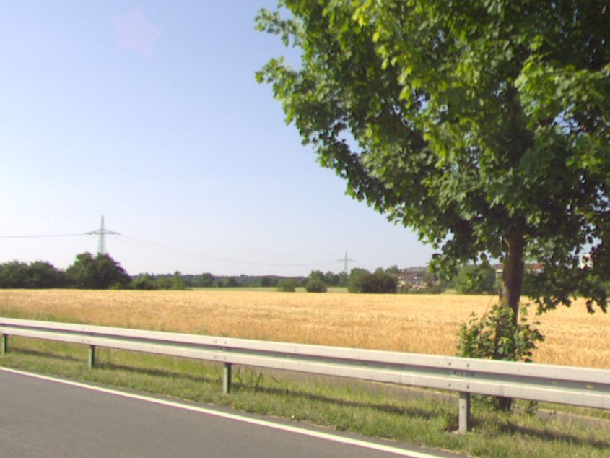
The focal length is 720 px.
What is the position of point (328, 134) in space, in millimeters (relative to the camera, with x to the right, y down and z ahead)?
(310, -1149, 9232)

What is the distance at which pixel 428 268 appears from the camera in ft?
29.2

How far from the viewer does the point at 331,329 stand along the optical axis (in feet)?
86.8

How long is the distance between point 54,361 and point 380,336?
1142cm

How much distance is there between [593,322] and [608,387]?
21081 millimetres

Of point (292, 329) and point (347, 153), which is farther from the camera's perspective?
point (292, 329)

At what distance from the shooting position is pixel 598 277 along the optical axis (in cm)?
804

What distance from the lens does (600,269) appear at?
874 centimetres

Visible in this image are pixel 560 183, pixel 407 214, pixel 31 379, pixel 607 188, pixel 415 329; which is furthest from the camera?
pixel 415 329

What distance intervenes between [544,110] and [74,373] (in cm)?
880

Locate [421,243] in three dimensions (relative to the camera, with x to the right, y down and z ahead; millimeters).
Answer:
(1692, 202, 10350)

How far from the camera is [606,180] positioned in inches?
272

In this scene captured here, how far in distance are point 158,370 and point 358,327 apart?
52.3 ft

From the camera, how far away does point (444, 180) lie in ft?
30.8

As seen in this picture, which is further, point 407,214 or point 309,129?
point 407,214

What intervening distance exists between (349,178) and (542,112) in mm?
3155

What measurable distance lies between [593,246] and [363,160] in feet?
11.9

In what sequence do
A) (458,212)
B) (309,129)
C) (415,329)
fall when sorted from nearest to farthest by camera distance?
(458,212) < (309,129) < (415,329)

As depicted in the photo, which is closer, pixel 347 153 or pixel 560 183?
pixel 560 183

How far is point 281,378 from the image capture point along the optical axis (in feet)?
38.5

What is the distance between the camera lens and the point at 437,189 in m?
8.84

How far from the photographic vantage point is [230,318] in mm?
33104

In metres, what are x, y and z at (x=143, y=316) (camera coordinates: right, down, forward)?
(-7.19, 3.89, 34.59)
